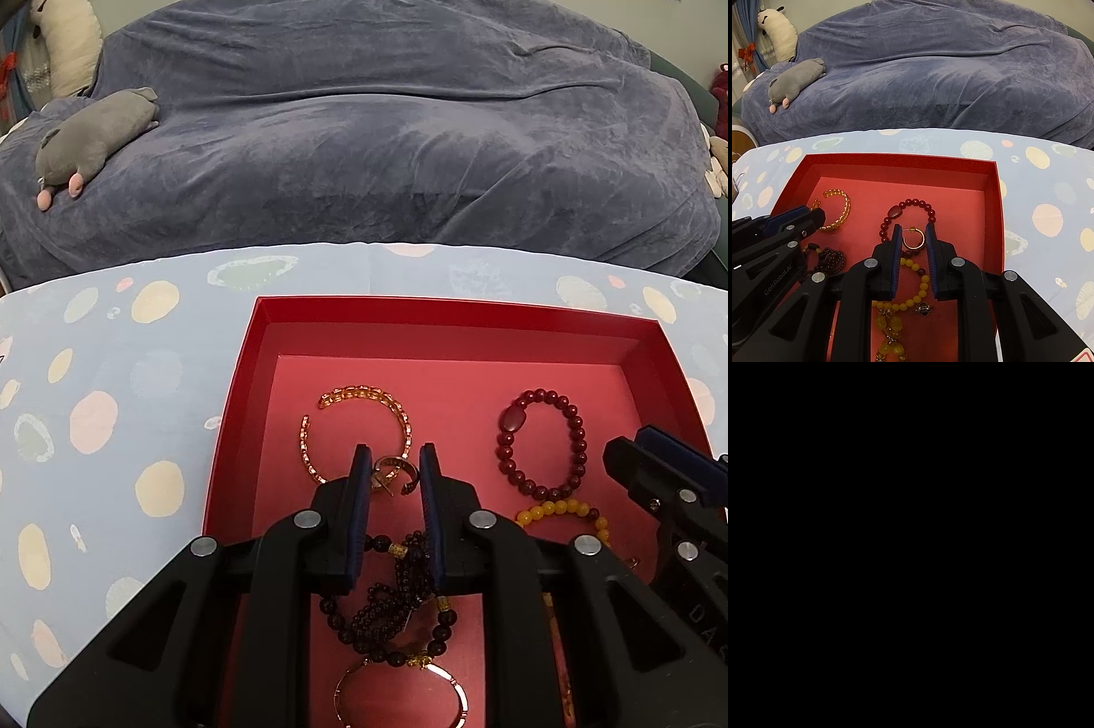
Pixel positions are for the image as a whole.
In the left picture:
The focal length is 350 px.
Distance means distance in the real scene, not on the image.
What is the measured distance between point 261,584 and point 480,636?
125mm

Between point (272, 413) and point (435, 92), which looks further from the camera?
point (435, 92)

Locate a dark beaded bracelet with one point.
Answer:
(387, 611)

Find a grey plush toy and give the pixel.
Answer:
[93, 140]

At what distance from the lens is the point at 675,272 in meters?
0.70

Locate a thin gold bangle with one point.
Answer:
(402,694)

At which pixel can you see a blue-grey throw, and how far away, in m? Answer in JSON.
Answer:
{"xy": [393, 140], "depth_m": 0.559}

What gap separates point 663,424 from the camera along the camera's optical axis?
0.15 m

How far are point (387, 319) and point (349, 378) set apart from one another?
1.63 inches

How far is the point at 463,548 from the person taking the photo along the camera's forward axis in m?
0.07

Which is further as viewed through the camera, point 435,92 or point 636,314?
point 435,92

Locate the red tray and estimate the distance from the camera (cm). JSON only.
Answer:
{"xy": [449, 313], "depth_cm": 17.2}

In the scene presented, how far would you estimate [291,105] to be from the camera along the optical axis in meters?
0.67

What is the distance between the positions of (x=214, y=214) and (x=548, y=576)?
29.01 inches

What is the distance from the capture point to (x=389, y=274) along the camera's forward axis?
0.25 metres

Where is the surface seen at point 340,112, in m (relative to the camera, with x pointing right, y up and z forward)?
(-0.064, 0.555, 0.614)

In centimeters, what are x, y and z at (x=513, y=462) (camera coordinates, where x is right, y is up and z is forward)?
(7.6, -5.1, 16.1)

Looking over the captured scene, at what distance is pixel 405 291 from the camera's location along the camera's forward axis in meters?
0.24

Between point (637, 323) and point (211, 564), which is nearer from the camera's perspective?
point (211, 564)

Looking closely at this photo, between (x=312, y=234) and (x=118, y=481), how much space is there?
603 millimetres

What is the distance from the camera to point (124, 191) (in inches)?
21.75

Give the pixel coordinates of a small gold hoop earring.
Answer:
(389,474)

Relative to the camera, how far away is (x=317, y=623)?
0.404 ft
